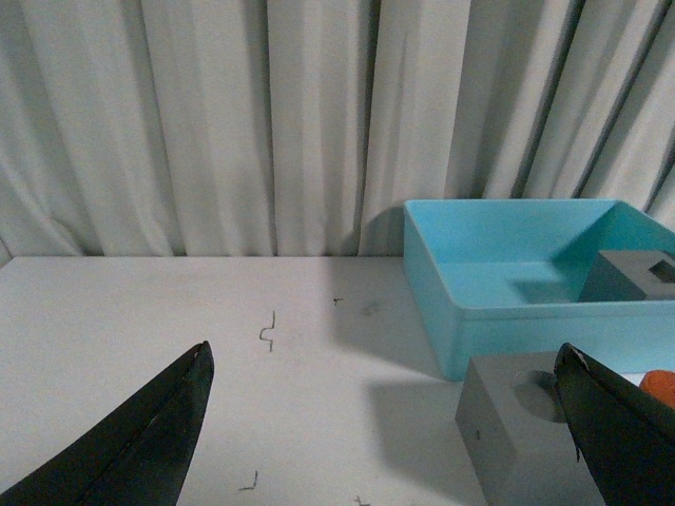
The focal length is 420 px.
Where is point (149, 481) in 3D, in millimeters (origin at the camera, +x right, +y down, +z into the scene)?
(-33, 39, 74)

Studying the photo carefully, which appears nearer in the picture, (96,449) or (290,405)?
(96,449)

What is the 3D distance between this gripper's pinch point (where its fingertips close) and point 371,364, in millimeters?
362

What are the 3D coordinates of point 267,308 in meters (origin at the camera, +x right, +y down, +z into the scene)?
(-0.088, 0.061, 0.529)

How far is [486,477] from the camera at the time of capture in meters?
0.32

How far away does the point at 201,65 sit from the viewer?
1.545 feet

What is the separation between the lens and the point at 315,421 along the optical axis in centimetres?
39.0

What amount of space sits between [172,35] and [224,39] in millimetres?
55

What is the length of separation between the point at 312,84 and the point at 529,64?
0.25 metres

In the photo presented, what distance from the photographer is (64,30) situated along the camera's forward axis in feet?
1.46

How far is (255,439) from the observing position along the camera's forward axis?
37.3cm

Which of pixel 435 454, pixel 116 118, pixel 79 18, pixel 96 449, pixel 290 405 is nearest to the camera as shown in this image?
pixel 96 449

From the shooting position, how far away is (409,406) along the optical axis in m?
0.40

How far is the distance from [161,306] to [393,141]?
35.6cm

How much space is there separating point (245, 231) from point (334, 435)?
1.083 ft

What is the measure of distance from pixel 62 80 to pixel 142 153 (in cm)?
11.1

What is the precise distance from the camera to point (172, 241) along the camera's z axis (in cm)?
62.2

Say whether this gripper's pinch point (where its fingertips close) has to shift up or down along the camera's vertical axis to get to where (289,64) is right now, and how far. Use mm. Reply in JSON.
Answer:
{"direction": "up", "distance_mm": 238}

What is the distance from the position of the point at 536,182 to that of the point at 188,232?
0.49m

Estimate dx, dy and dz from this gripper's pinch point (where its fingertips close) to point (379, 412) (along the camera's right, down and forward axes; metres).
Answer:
(0.031, 0.124, 0.297)

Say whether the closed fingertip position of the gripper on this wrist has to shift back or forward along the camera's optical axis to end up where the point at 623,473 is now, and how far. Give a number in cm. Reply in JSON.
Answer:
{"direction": "back", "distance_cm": 2.2}

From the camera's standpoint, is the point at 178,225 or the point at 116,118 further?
the point at 178,225

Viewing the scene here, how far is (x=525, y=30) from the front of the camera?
0.47m

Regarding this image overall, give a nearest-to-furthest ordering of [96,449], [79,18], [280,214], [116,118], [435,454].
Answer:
[96,449]
[435,454]
[79,18]
[116,118]
[280,214]

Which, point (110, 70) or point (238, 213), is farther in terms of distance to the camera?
point (238, 213)

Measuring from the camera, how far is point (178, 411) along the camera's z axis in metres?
0.08

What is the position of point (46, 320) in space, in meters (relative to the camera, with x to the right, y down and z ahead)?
(-0.350, 0.074, 0.502)
